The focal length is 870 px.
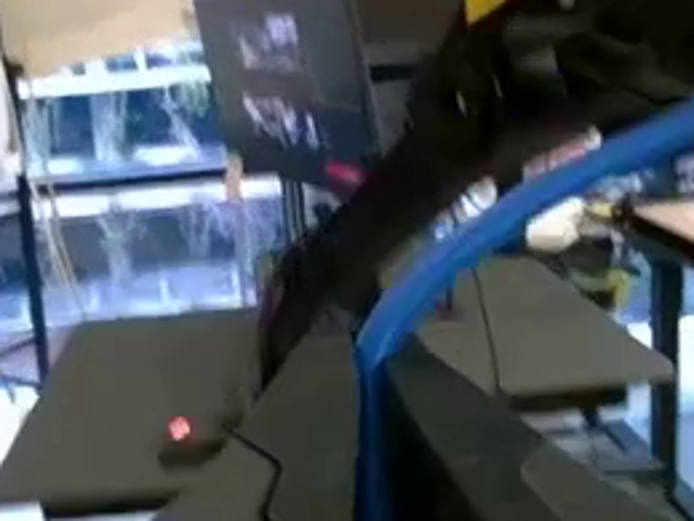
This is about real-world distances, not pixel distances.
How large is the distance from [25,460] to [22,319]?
245.1cm

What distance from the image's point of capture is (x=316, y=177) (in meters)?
1.173

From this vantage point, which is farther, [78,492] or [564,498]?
[78,492]

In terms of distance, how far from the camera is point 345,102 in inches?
40.40

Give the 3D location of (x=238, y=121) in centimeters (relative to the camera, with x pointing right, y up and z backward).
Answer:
(-17.6, 22.4, -137.1)

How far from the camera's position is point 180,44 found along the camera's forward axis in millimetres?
3265

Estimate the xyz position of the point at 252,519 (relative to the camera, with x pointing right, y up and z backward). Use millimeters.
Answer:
(-7, -18, -61)

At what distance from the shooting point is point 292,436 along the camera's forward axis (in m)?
0.075

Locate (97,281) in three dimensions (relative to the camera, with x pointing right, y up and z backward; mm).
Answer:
(-1007, -85, -3410)

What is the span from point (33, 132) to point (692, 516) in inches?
101.17

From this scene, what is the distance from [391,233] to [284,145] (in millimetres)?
809

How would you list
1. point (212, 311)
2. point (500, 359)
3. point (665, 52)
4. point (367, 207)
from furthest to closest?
point (212, 311) → point (500, 359) → point (367, 207) → point (665, 52)

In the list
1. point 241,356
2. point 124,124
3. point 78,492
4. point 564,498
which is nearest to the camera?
point 564,498

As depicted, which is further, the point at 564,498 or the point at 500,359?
the point at 500,359

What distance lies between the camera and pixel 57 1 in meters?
3.144

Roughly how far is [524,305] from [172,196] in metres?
2.379

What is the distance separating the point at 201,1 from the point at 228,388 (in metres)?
0.628

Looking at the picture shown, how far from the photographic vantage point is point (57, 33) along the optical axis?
10.408 ft

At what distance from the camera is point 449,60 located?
1.179 ft

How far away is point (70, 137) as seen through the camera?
10.736 feet

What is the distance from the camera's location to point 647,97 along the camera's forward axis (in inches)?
11.39

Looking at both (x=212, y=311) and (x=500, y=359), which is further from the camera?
(x=212, y=311)

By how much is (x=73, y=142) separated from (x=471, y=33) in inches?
124.59
